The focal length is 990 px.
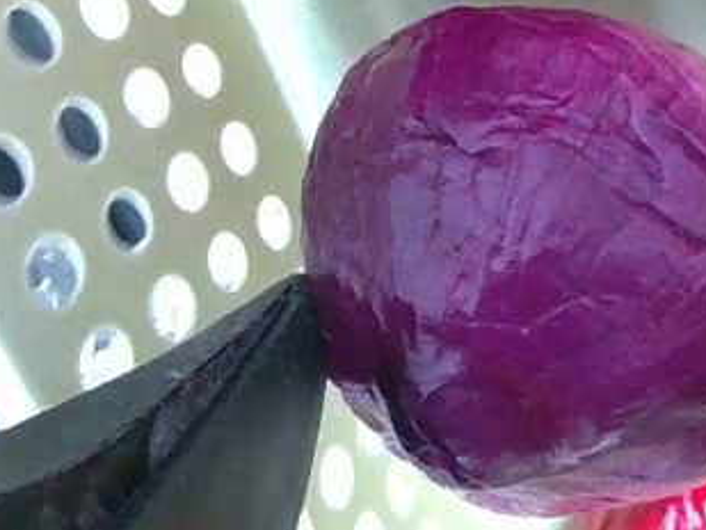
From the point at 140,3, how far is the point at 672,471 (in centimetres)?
11.0

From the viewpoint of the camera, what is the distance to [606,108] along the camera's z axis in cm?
10.7

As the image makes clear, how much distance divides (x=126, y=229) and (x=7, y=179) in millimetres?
19

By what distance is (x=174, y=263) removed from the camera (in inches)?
6.30

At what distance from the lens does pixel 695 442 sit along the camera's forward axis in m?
0.112

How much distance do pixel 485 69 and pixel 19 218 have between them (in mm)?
65

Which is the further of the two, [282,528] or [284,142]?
[284,142]

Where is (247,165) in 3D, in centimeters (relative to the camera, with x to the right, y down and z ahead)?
(-1.8, -1.8, 18.2)

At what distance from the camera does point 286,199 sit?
191 millimetres

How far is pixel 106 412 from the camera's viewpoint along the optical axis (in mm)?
100

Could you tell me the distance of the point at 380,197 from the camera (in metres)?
0.116

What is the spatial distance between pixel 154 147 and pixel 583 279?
81 millimetres

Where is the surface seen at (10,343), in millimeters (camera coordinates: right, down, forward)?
(-41, 9, 136)

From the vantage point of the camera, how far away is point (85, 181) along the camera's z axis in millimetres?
148

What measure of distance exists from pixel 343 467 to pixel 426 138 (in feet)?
0.278

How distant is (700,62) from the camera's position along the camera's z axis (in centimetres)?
11.6

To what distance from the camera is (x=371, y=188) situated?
4.62 inches

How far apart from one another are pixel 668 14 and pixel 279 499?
0.102 meters

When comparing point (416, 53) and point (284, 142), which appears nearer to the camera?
point (416, 53)

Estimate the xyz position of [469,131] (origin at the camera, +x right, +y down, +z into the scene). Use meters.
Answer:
(0.013, -0.015, 0.111)
